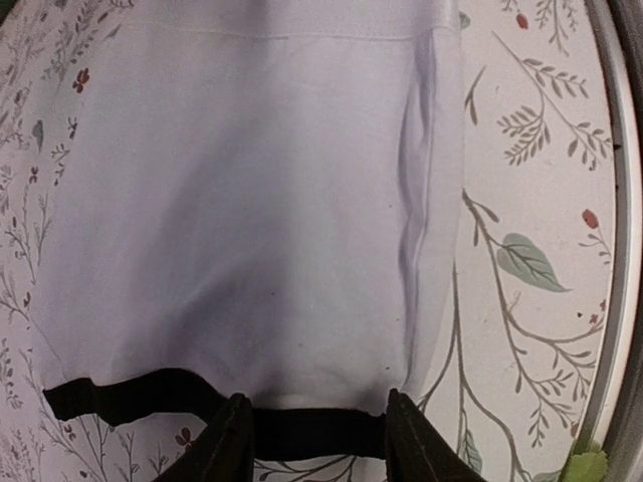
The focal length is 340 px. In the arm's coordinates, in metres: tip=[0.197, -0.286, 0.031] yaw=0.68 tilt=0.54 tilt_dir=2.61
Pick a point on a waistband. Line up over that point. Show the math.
Waistband: at (100, 400)
Where the gripper would land: (330, 388)
Offset right in the picture ≈ -0.100 m
Offset up in the picture ≈ -0.020 m
Picture right, in the arm's axes = (cos(yaw), sin(yaw)) = (cos(0.68), sin(0.68)) = (0.778, 0.629)
Picture up, in the arm's axes = (-sin(yaw), cos(yaw)) = (-0.629, 0.778)
Move = offset right × picture right + offset up × picture up = -0.100 × (0.778, 0.629) + (-0.020) × (-0.629, 0.778) = (-0.065, -0.078) m
New position = tip + move = (0.197, -0.286) + (-0.065, -0.078) = (0.132, -0.364) m
Length of the move = √((-0.065)² + (-0.078)²) = 0.102 m
Lined up to begin with (within 0.02 m)? 0.102 ≥ 0.02, so no
